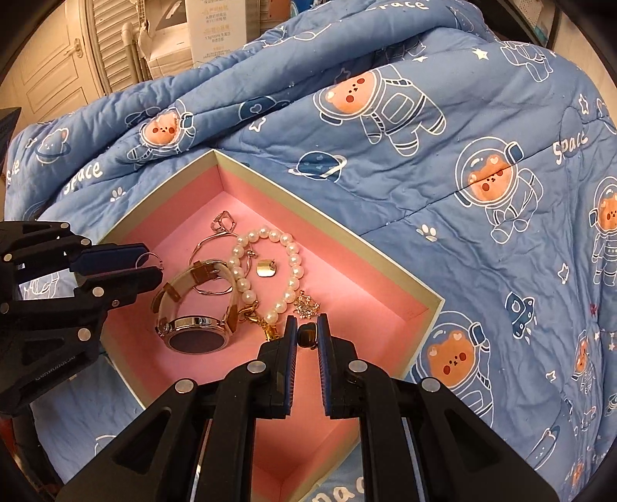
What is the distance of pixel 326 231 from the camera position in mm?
147

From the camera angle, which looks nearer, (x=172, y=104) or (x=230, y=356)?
(x=230, y=356)

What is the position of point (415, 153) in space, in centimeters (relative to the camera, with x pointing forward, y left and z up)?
(17.5, -9.2, 9.2)

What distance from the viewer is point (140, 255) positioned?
133 millimetres

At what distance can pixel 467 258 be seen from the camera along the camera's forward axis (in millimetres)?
187

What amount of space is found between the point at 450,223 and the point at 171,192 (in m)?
0.240

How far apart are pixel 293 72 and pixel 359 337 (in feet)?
0.766

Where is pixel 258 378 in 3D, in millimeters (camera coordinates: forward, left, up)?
(72, 17, -40)

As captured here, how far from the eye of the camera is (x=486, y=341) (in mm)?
149

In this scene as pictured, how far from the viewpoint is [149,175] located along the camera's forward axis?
7.93 inches

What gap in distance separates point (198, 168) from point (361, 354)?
18.3cm

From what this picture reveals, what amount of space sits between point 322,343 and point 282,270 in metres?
0.085

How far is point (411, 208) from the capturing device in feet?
0.664

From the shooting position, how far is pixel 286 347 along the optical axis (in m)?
0.093

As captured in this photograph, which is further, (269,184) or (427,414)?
(269,184)

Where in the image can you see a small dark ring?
(307, 335)

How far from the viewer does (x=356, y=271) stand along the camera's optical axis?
0.513ft
